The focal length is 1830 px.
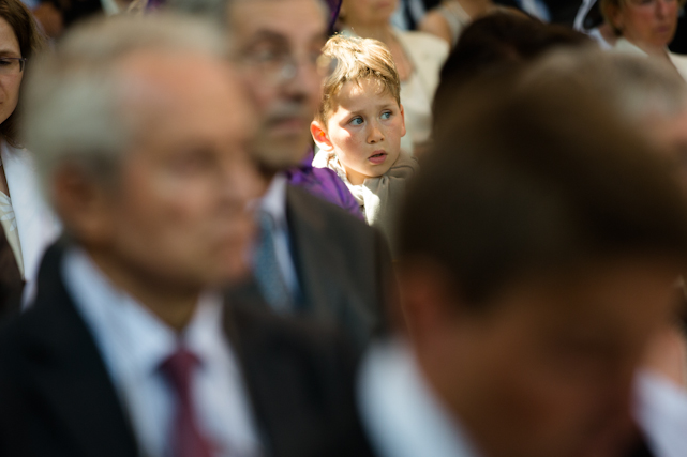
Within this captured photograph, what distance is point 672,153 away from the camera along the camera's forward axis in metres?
1.67

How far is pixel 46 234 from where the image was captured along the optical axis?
5362 mm

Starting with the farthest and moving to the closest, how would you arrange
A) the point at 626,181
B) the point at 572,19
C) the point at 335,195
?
the point at 572,19 → the point at 335,195 → the point at 626,181

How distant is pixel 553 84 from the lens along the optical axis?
1.65 m

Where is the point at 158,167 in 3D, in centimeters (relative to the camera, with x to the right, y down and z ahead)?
(-27, -9, 267)

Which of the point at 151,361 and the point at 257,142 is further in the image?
the point at 257,142

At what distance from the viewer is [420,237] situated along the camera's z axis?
1579 mm

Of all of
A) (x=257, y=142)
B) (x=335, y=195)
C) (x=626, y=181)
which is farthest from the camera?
(x=335, y=195)

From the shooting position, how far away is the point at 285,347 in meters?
2.89

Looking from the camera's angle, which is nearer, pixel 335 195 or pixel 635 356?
pixel 635 356

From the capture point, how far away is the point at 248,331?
114 inches

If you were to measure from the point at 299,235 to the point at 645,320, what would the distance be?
228 centimetres

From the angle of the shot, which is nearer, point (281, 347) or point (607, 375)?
point (607, 375)

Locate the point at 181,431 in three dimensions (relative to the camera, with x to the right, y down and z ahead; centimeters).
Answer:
(-23, 29, 260)

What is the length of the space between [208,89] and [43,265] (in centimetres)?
58

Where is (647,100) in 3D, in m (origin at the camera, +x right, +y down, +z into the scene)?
(0.48, -0.20, 2.91)

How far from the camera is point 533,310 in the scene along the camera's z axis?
1.51 m

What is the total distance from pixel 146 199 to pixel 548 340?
4.17 ft

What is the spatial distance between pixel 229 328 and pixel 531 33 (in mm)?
1773

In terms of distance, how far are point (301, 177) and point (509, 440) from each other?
3.39m

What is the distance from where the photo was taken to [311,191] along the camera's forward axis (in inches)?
195

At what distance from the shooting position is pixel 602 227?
4.87 ft

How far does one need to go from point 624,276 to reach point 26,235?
4.28 m
